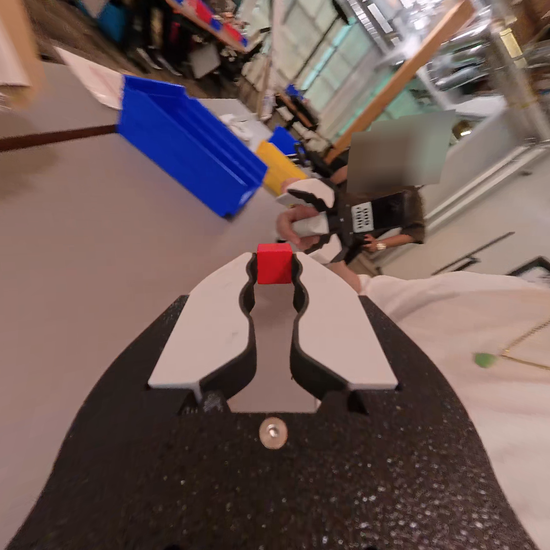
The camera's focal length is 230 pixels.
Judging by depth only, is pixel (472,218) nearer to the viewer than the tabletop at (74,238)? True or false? false
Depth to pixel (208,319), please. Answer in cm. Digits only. 8.2
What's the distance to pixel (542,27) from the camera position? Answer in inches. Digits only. 101.1
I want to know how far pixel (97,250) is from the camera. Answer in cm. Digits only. 30.1
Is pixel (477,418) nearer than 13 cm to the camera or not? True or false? false
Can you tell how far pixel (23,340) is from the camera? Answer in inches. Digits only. 8.2
